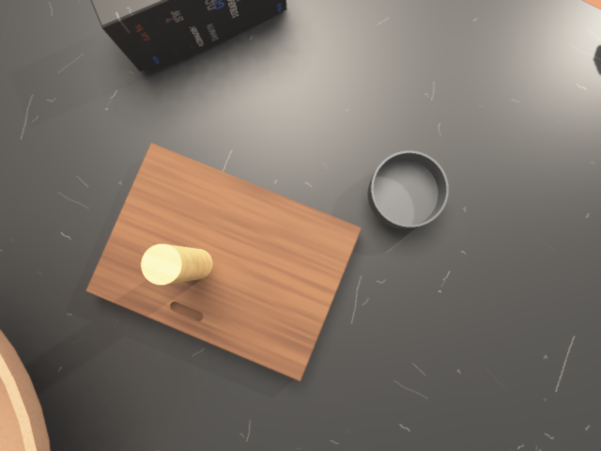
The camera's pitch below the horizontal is 85°.
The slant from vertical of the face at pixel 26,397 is 13°.
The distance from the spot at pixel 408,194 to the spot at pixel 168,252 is 13.5 cm.
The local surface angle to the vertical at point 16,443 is 50°.
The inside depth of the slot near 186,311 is 0.4 cm.
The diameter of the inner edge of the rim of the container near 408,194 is 3.7 cm.
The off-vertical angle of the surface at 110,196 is 90°.
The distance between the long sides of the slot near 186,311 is 0.5 cm.
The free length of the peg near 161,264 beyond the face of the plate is 6.1 cm.
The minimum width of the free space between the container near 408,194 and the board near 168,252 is 1.2 cm.
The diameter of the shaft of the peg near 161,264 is 1.6 cm.
